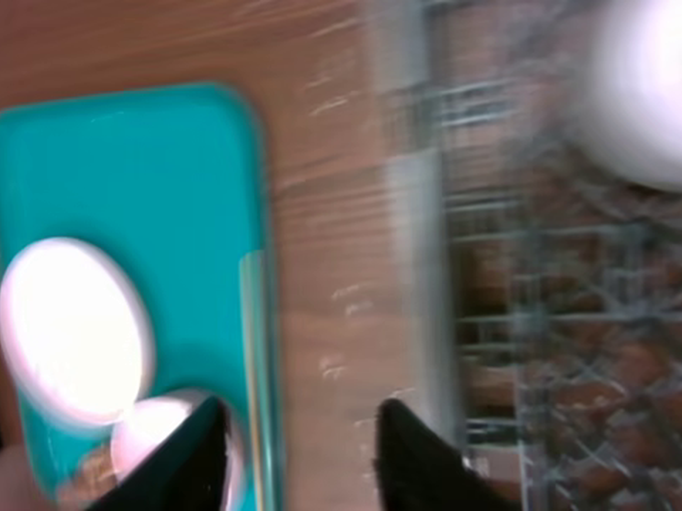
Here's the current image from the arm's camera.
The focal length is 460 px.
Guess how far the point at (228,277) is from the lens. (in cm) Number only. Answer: 37.3
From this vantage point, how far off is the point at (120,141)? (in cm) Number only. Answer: 38.1
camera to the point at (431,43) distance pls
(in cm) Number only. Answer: 29.3
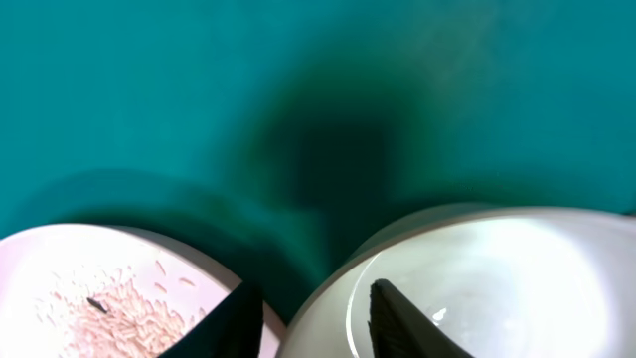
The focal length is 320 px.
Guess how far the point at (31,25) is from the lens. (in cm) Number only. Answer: 13.3
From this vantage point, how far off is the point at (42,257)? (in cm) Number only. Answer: 14.0
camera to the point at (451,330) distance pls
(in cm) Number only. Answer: 11.7
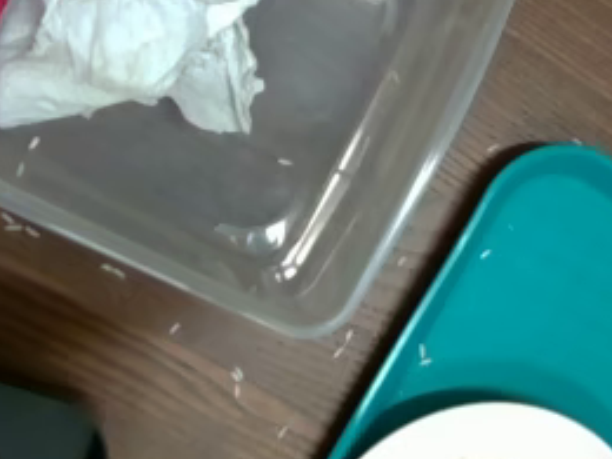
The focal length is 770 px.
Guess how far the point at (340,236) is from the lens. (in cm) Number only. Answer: 36.1
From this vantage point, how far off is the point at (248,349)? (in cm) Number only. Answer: 36.4
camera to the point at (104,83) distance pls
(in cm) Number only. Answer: 31.0
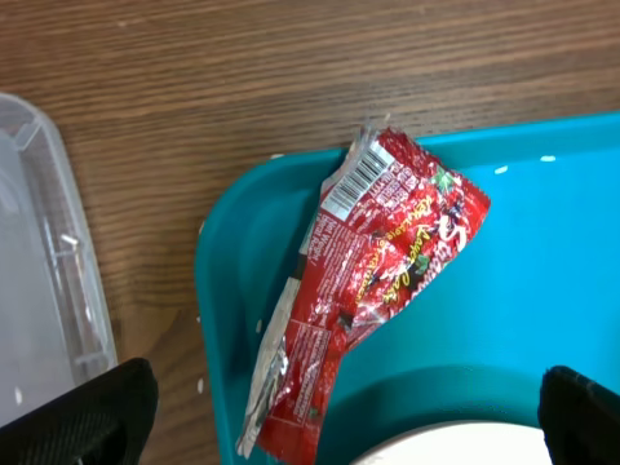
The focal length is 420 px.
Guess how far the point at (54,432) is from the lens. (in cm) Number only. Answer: 6.8
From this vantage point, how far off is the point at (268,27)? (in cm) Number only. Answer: 19.4
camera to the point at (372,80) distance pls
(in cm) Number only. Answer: 19.2
